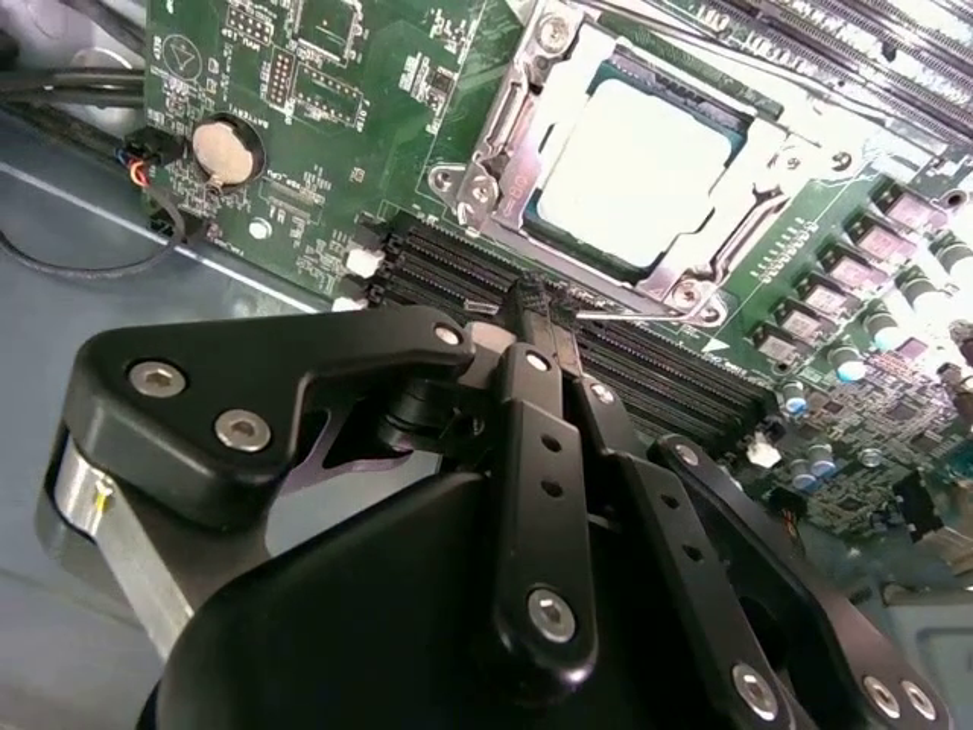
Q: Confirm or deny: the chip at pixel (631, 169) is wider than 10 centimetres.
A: no
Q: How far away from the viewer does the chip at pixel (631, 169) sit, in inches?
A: about 6 inches
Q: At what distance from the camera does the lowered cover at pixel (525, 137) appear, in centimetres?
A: about 16 centimetres
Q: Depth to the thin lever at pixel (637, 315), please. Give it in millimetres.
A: about 196 millimetres
